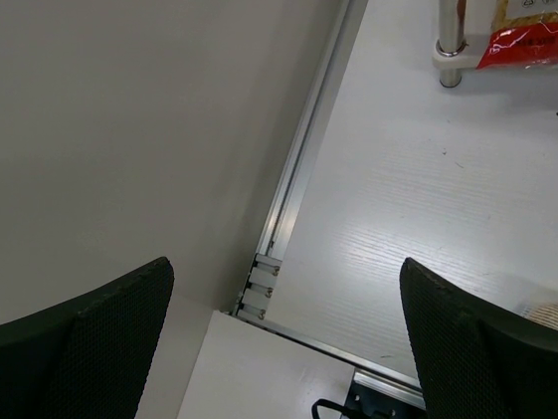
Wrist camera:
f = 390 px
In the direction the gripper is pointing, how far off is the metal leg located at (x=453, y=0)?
0.294 metres
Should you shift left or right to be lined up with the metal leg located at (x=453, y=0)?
right
